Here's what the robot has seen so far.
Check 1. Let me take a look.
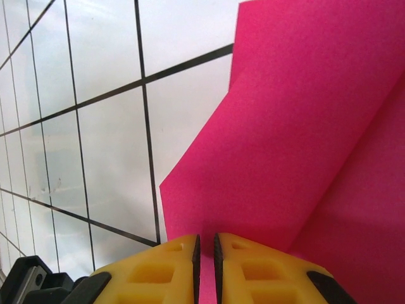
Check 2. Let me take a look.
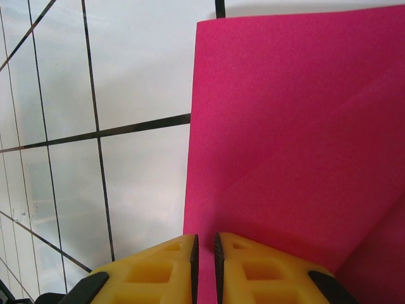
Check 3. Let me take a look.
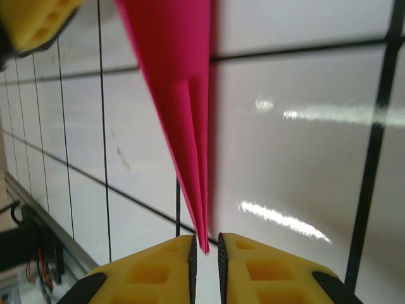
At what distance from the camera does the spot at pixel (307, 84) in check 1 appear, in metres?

0.074 metres

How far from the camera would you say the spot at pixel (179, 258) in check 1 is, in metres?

0.070 metres

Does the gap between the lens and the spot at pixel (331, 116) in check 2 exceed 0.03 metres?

yes

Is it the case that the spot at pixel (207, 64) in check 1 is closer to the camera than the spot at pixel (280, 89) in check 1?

no

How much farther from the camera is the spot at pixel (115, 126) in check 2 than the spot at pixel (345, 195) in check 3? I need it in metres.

0.047 metres

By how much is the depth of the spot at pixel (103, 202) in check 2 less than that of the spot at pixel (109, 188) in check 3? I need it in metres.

0.068 metres

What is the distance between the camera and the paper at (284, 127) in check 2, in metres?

0.071 metres

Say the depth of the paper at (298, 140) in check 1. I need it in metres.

0.078 metres

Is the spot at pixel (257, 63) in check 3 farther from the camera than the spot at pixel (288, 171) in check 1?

yes

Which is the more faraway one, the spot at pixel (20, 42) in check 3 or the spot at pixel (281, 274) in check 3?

the spot at pixel (20, 42) in check 3

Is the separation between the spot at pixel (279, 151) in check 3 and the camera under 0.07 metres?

no

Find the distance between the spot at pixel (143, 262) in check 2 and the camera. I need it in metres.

0.070 metres

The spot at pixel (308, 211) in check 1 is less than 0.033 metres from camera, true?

no

